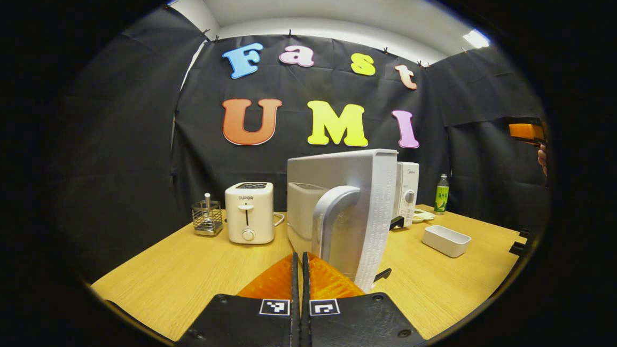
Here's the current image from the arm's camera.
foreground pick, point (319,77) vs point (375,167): point (375,167)
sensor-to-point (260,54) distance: 789 millimeters
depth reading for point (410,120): 915 millimeters
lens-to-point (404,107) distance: 919 millimeters
